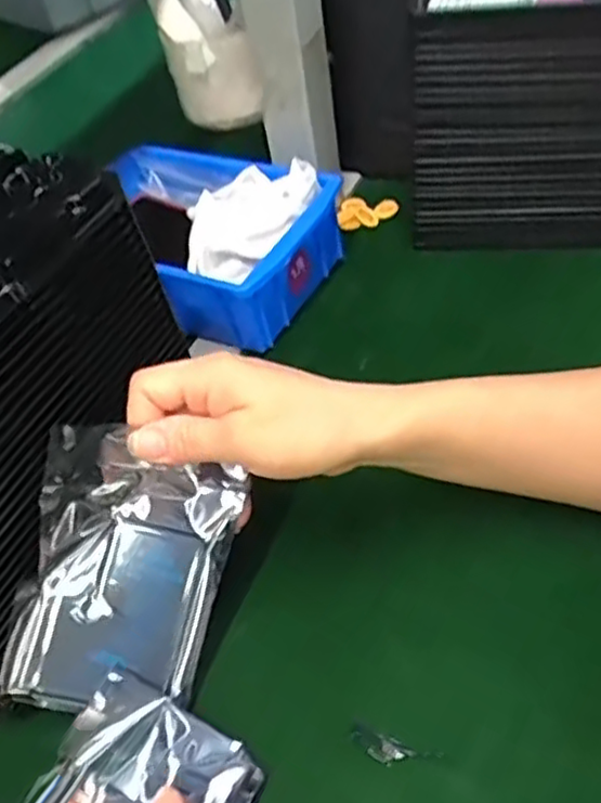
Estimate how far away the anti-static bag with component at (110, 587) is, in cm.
35.6
